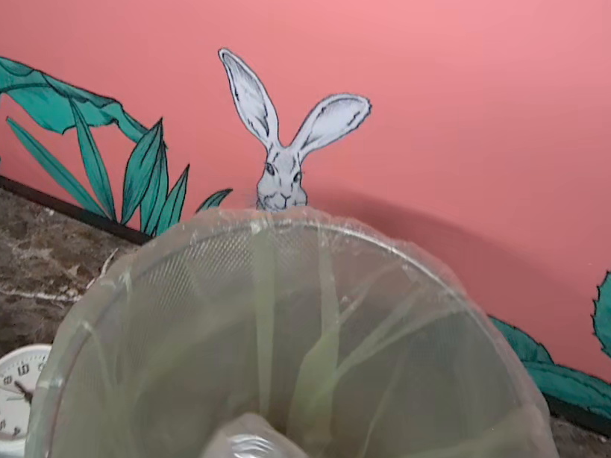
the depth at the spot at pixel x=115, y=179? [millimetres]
Its depth is about 694 mm.

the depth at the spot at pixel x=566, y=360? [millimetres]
Its depth is about 598 mm.

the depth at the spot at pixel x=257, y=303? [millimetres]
Its depth is about 393 mm.

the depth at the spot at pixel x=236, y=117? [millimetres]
Its depth is about 558 mm.

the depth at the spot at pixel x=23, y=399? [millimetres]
Its depth is about 498 mm.

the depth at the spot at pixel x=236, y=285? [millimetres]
Its depth is about 372 mm.

